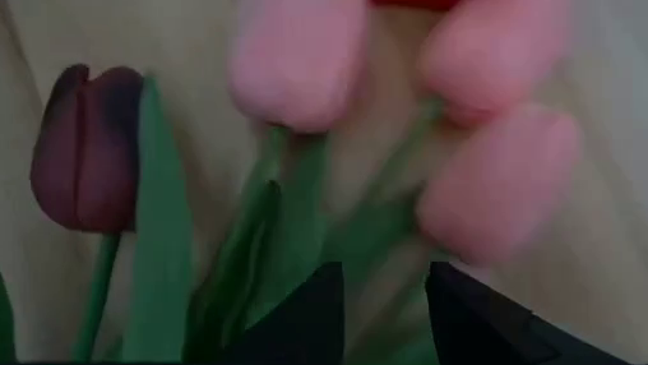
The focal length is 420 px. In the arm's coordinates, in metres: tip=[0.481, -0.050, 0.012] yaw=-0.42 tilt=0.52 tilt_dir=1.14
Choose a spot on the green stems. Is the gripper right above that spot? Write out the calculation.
Green stems: at (373, 236)
Going straight down, the gripper lands at: (385, 277)
Offset right in the picture ≈ -0.003 m
Offset up in the picture ≈ 0.013 m
Picture right, in the arm's axes = (cos(yaw), sin(yaw)) = (cos(-0.42), sin(-0.42)) = (0.913, -0.408)
Picture up, in the arm's axes = (-sin(yaw), cos(yaw)) = (0.408, 0.913)
Move = offset right × picture right + offset up × picture up = -0.003 × (0.913, -0.408) + 0.013 × (0.408, 0.913) = (0.003, 0.013) m
New position = tip + move = (0.481, -0.050) + (0.003, 0.013) = (0.484, -0.037) m
Length of the move = √(0.003² + 0.013²) = 0.013 m
Lined up (within 0.02 m)? 0.013 < 0.02, so yes
